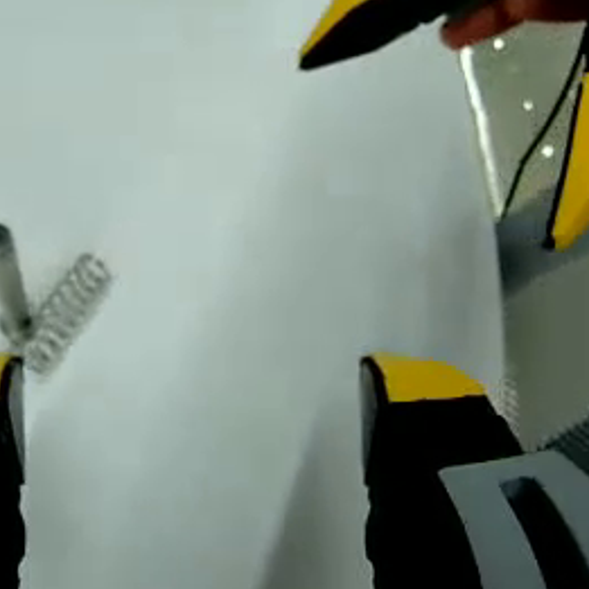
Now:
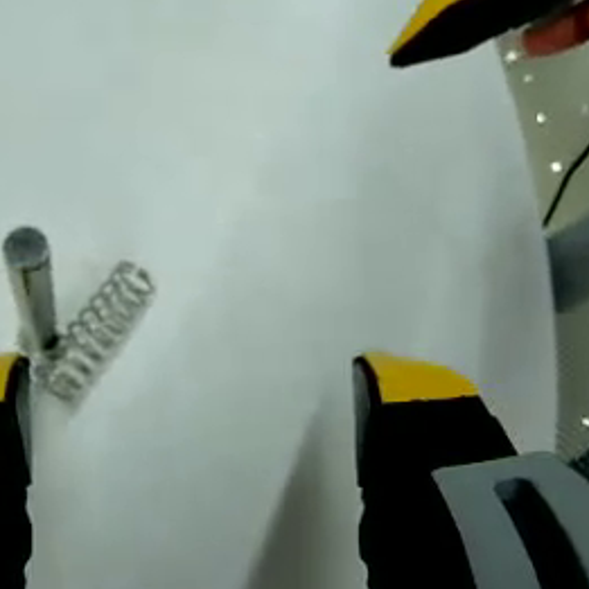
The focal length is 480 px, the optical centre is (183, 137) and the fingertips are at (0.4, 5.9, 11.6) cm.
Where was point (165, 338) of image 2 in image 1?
[130, 322]
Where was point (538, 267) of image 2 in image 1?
[486, 256]
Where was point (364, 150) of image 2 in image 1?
[314, 150]
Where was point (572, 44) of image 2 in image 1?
[489, 35]
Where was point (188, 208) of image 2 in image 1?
[145, 208]
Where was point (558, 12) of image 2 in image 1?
[474, 5]
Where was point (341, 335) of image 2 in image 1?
[294, 326]
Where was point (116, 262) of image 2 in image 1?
[78, 254]
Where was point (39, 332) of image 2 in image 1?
[14, 315]
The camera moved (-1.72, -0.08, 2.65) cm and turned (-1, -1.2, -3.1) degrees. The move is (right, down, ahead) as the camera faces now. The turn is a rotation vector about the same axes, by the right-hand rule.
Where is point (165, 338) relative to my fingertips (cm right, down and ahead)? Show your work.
In image 1: (130, 322)
Lens distortion: too large to triangulate
Estimated depth ~ 15.4 cm
Right of the camera ~ -0.6 cm
Down from the camera ~ 6.9 cm
From the fingertips = (right, down, depth) - fingertips = (-0.6, 6.9, 15.4) - (0.4, 5.9, 11.6) = (-1.0, 1.0, 3.8) cm
Would closing now pinch that exact spot? no
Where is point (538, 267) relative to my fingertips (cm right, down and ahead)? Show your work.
In image 1: (486, 256)
Lens distortion: too large to triangulate
Estimated depth ~ 20.2 cm
Right of the camera ~ 19.4 cm
Down from the camera ~ 7.1 cm
From the fingertips = (right, down, depth) - fingertips = (19.4, 7.1, 20.2) - (0.4, 5.9, 11.6) = (19.0, 1.2, 8.6) cm
Would closing now pinch that exact spot? no
